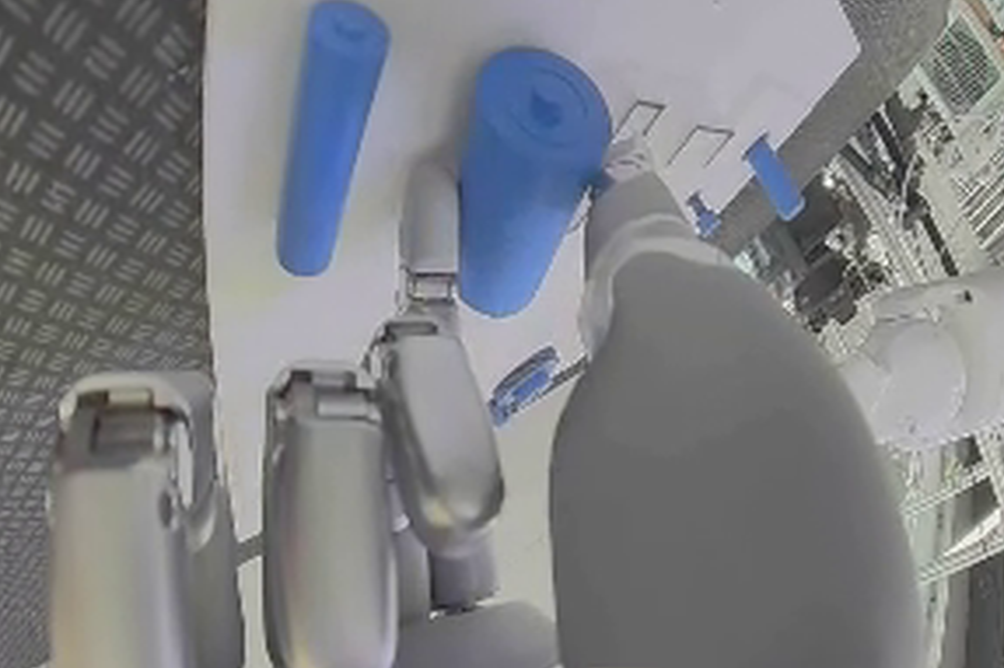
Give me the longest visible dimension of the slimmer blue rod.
The longest visible dimension of the slimmer blue rod is 1.9 in.

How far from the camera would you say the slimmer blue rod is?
The slimmer blue rod appears at a camera distance of 3.1 in.

